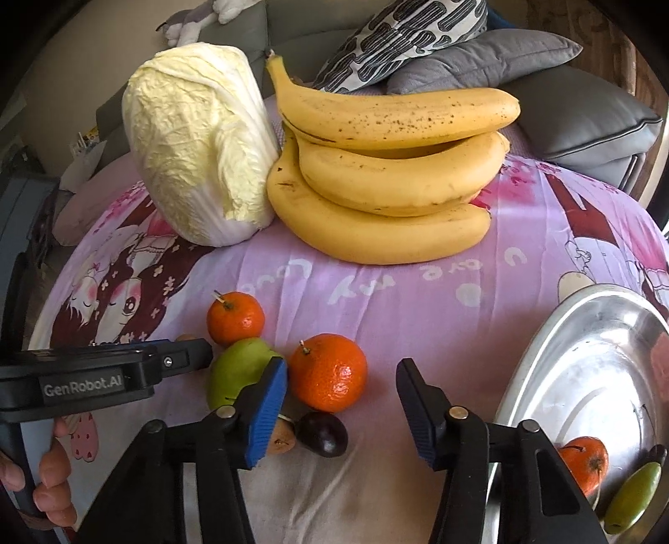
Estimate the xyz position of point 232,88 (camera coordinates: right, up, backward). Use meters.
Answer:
(-0.061, 0.118, -0.102)

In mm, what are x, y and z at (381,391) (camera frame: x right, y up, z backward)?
(23, -51, -130)

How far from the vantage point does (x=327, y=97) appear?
0.123 metres

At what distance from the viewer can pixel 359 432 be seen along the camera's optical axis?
120 mm

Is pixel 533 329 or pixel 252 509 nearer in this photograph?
pixel 252 509

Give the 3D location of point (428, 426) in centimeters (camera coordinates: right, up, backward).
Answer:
(2.8, -4.2, -7.1)

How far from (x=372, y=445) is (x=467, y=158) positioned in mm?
183

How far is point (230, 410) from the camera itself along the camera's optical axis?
0.073 m

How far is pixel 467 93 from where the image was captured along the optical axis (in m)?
0.116

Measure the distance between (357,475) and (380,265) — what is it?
134mm

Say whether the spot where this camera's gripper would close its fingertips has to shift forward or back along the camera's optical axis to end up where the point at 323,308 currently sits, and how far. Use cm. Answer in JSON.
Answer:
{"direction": "forward", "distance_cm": 3.5}

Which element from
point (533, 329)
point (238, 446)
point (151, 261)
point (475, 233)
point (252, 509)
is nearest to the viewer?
point (238, 446)

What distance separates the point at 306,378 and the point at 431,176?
0.135m

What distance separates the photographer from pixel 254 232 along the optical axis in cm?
21.0

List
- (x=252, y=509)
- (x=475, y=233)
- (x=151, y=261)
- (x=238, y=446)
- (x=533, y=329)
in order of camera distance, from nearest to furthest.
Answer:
(x=238, y=446), (x=252, y=509), (x=533, y=329), (x=475, y=233), (x=151, y=261)

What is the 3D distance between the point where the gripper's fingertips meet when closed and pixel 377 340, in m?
0.029

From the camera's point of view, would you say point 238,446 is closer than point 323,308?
Yes

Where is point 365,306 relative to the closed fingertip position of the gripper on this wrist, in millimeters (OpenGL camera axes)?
(15, 29, -31)

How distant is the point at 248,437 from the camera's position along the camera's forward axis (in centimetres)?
6.6

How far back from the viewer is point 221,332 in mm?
141

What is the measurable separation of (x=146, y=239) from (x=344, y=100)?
10.96 inches

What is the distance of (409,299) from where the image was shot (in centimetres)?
15.8

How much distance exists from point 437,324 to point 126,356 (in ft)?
0.524

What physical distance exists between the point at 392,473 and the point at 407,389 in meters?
0.052

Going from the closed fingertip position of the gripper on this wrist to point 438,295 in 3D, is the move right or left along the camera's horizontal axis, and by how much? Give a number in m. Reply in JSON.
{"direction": "right", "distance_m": 0.062}

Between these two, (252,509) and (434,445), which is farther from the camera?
(252,509)

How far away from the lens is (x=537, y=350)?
94 mm
